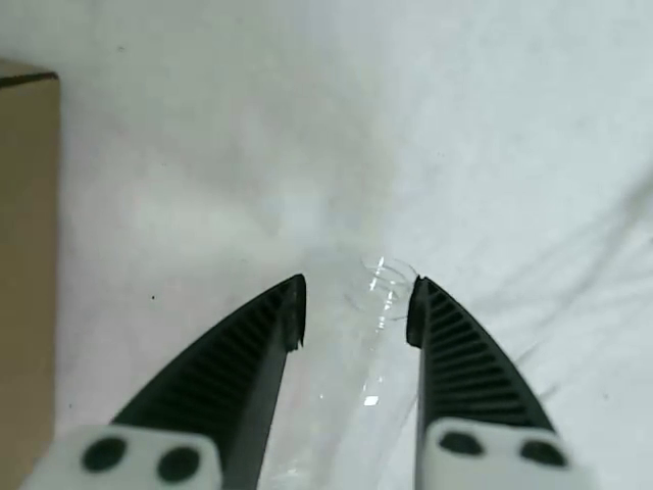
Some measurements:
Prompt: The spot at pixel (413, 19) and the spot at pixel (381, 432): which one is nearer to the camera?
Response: The spot at pixel (413, 19)

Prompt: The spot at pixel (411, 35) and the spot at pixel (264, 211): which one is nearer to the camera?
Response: The spot at pixel (411, 35)

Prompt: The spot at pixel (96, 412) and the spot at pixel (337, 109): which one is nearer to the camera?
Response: The spot at pixel (337, 109)

